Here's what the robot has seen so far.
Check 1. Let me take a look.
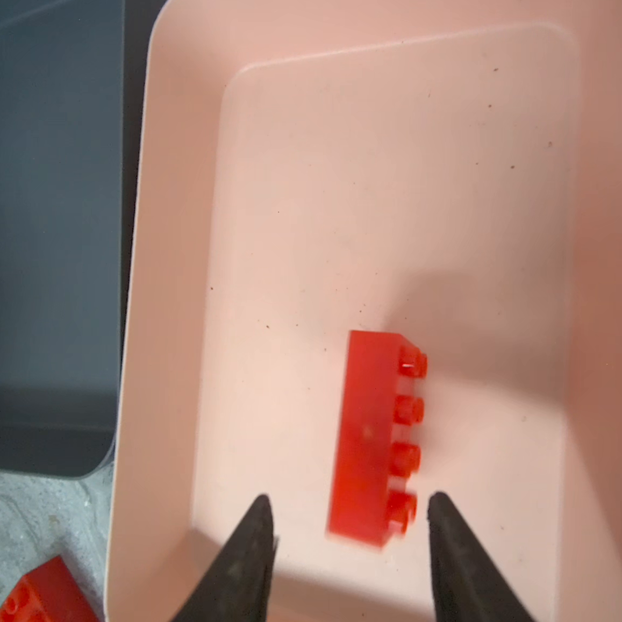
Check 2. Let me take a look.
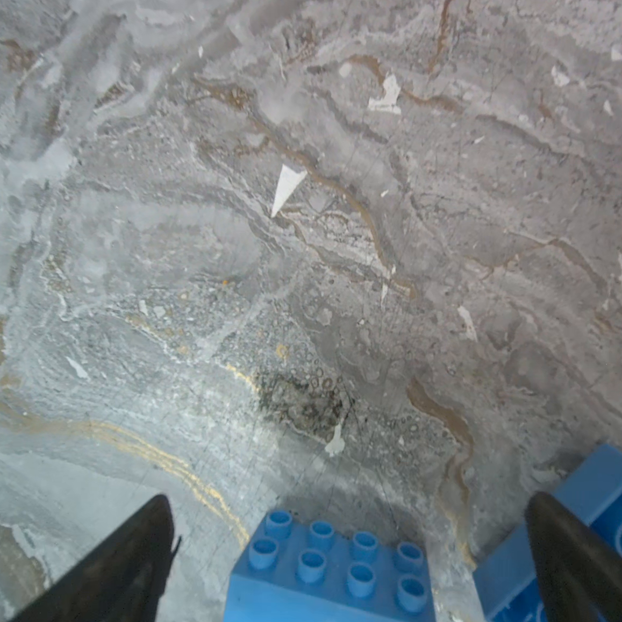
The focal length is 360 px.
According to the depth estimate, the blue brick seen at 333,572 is 11.7 centimetres from the camera.
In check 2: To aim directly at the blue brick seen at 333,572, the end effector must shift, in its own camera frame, down.
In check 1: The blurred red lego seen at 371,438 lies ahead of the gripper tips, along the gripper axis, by 2.6 centimetres.
